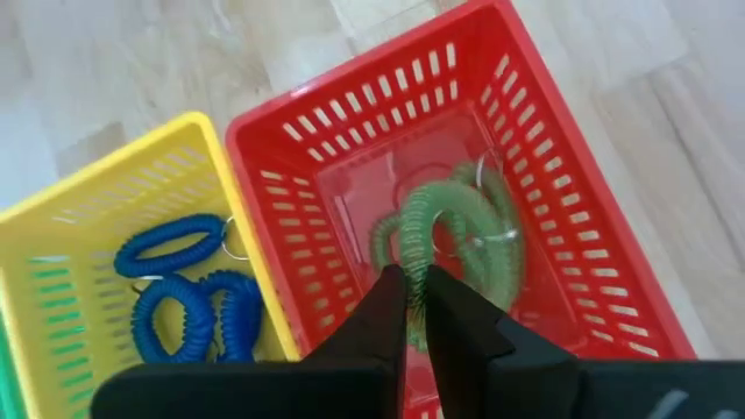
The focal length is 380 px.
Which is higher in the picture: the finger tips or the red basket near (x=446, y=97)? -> the red basket near (x=446, y=97)
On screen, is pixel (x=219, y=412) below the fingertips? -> yes
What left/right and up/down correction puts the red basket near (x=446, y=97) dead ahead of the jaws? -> right by 2.1 centimetres, up by 4.7 centimetres
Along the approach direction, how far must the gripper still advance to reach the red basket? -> 7.9 centimetres
